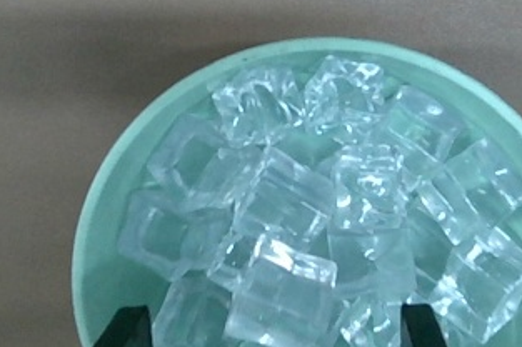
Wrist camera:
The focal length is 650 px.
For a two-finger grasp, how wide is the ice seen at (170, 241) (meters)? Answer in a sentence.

A grasp on the ice seen at (170, 241) requires a jaw opening of about 0.019 m.

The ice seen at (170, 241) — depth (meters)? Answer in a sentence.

The distance between the camera and the ice seen at (170, 241) comes out to 0.188 m.

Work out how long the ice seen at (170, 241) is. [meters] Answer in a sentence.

The longest measurement of the ice seen at (170, 241) is around 0.027 m.

